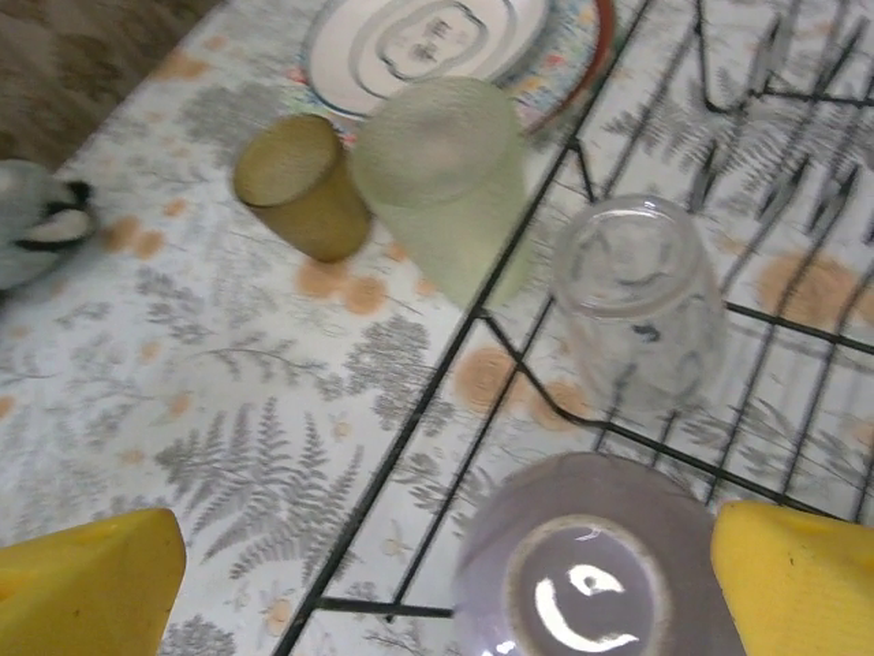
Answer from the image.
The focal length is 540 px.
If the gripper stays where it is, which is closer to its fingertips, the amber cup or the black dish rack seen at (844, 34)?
The amber cup.
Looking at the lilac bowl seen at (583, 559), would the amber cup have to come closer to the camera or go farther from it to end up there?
Closer.
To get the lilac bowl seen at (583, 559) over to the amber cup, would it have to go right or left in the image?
Left.
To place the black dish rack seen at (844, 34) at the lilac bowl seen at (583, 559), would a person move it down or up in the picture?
Down.
